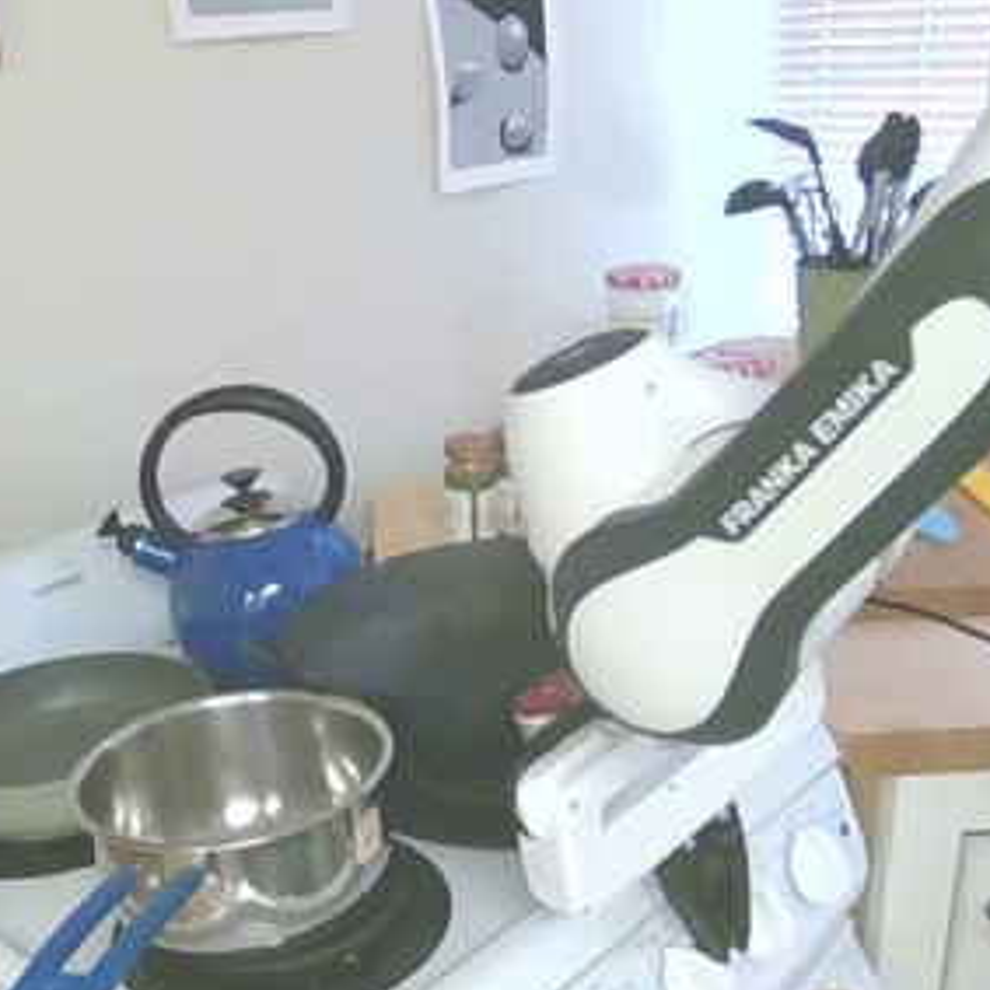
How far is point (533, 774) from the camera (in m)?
0.644
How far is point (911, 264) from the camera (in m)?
0.408
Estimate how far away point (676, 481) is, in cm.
53.7
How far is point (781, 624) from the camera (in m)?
0.477
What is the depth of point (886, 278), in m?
0.417
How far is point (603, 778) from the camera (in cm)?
65.0
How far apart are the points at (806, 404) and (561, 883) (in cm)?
29.7
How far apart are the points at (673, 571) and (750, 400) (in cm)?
12.1
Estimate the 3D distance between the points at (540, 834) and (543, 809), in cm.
1.5
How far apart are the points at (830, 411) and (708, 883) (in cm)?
35.7
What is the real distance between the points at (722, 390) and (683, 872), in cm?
26.9
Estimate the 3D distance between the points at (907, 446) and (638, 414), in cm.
17.4
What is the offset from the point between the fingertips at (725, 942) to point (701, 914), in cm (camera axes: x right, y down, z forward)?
-1.9, -2.1, -2.2
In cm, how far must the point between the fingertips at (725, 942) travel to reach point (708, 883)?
5.6
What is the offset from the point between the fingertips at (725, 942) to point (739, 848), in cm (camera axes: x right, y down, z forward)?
0.1, -5.7, -2.4
